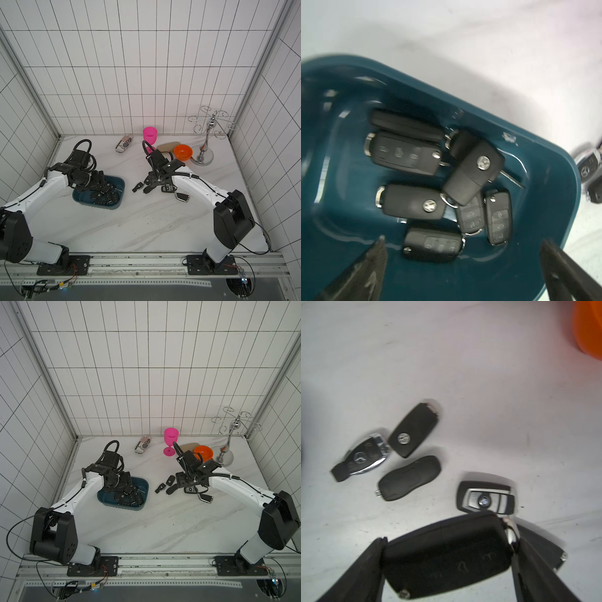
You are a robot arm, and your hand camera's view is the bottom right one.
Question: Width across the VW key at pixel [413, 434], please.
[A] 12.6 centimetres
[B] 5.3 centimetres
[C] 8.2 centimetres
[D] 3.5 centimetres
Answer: [D] 3.5 centimetres

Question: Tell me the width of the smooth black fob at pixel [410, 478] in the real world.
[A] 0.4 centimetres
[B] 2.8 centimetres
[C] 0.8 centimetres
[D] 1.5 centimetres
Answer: [B] 2.8 centimetres

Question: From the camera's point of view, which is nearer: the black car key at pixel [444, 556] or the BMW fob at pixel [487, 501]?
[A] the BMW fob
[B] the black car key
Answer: [B] the black car key

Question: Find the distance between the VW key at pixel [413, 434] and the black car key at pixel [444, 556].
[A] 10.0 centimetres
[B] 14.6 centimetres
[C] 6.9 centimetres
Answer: [B] 14.6 centimetres

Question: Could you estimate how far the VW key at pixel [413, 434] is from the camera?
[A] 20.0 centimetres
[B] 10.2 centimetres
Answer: [A] 20.0 centimetres

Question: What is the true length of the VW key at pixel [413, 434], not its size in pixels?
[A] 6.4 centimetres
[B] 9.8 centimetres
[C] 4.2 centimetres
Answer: [A] 6.4 centimetres

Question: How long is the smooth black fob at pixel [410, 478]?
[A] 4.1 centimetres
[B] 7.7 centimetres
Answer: [B] 7.7 centimetres

